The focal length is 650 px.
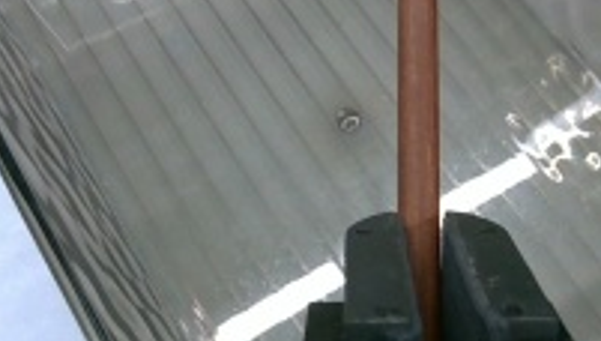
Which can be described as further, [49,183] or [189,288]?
[189,288]

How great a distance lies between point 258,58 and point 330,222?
0.061 meters

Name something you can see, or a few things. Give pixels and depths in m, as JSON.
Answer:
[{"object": "chopstick", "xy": [417, 73], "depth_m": 0.091}, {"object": "bin", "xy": [228, 133], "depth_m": 0.205}]

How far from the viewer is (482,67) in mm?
206

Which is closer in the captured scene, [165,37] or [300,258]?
[300,258]

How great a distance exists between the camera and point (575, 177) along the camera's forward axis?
0.189 metres

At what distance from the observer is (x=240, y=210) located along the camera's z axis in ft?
0.638

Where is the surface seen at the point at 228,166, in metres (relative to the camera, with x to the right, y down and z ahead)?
(-0.021, -0.001, 0.200)

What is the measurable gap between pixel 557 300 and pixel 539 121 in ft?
0.187

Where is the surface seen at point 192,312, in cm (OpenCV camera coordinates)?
(-3.0, 4.0, 18.3)

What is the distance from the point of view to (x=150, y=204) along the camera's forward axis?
0.198m

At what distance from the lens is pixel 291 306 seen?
0.181m

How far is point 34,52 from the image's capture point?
0.222 m

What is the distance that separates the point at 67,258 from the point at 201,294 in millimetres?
73

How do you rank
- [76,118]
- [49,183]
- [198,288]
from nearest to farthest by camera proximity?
1. [49,183]
2. [198,288]
3. [76,118]

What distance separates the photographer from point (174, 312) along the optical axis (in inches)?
7.23

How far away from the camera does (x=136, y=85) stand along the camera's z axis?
0.215m

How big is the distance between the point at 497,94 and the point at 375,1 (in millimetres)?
52
